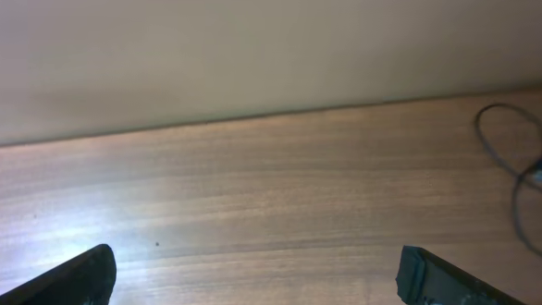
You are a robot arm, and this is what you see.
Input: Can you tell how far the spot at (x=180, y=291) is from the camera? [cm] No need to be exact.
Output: 44
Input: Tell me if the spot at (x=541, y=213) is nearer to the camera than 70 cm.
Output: yes
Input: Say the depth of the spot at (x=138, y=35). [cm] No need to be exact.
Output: 37
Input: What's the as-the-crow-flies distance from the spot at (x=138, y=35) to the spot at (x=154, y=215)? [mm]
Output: 280
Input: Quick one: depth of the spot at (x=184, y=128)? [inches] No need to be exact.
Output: 22
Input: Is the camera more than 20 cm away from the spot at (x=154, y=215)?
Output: yes
